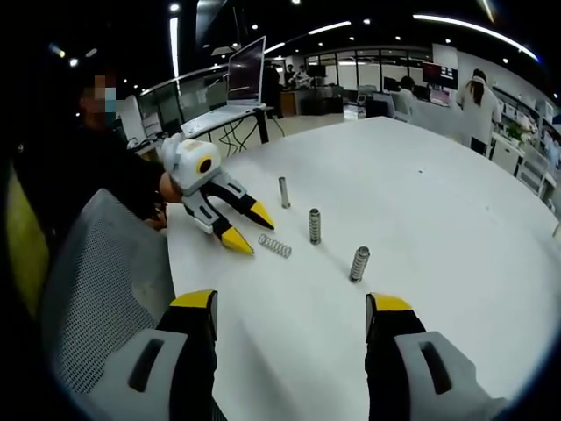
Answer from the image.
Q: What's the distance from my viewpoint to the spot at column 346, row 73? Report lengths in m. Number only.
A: 4.386
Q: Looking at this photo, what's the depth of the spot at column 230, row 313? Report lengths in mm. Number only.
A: 196
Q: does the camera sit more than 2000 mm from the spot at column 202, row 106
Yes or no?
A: yes
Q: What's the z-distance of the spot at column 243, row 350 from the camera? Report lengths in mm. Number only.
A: 159
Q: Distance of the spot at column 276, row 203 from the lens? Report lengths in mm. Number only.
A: 356
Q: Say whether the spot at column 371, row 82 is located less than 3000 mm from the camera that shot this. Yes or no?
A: no
